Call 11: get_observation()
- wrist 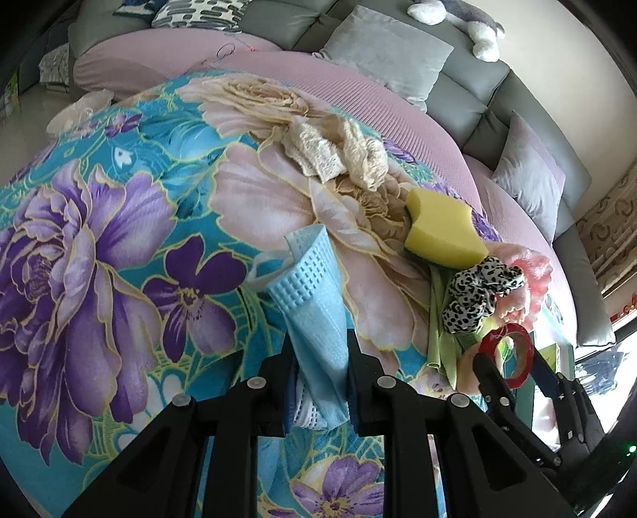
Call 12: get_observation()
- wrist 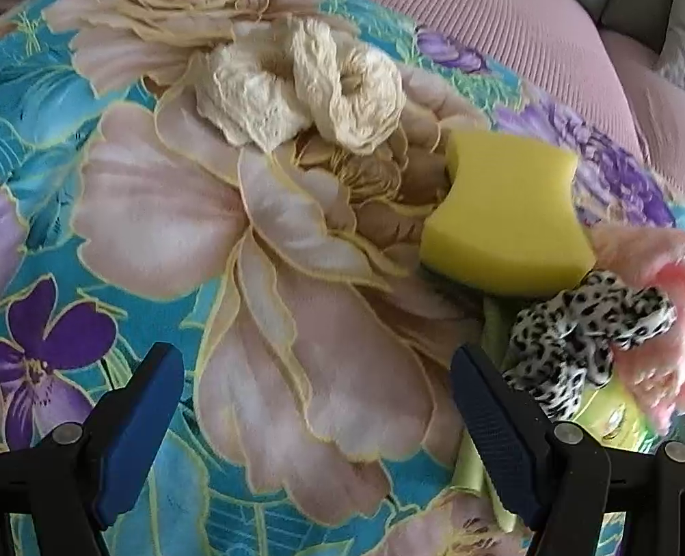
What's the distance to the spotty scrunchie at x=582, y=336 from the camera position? approx. 15 cm
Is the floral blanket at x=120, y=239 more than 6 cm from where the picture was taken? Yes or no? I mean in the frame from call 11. yes
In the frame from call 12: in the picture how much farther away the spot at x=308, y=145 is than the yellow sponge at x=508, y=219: approx. 4 cm
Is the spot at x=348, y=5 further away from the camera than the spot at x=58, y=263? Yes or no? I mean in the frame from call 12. yes
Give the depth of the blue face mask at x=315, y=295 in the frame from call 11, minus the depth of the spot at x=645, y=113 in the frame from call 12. -38 cm
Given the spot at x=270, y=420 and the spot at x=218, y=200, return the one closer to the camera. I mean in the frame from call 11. the spot at x=270, y=420
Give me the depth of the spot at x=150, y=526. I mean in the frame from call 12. approx. 12 cm
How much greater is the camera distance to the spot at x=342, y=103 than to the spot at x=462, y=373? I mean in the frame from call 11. approx. 20 cm
